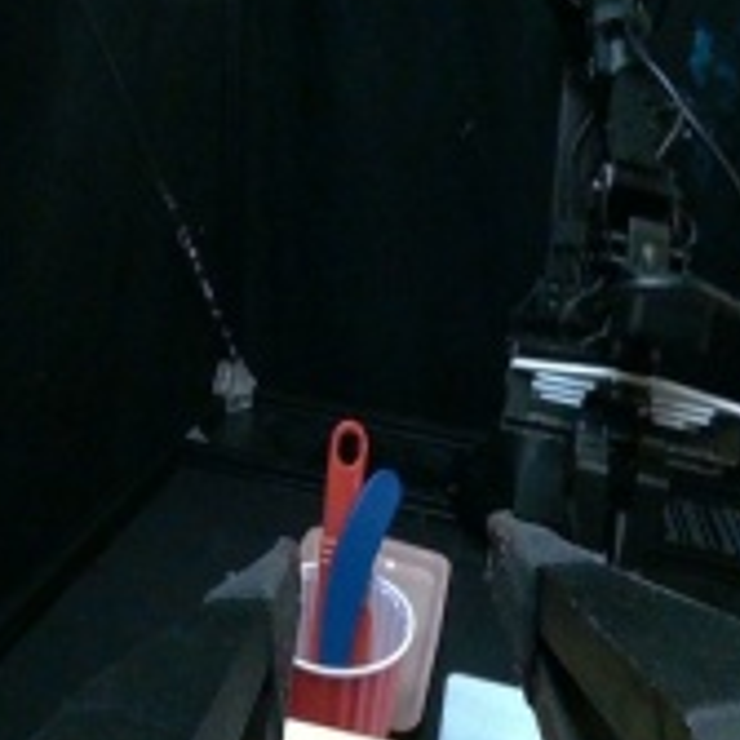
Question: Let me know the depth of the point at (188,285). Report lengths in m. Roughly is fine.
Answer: Around 0.88 m.

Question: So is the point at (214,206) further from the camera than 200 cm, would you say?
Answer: No

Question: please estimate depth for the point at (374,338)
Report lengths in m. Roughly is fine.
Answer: It's roughly 1.01 m from the lens.

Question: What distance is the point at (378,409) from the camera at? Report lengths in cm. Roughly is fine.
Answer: Roughly 100 cm from the viewpoint.

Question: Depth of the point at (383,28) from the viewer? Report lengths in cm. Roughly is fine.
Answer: Around 94 cm.

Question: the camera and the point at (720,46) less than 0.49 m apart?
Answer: No

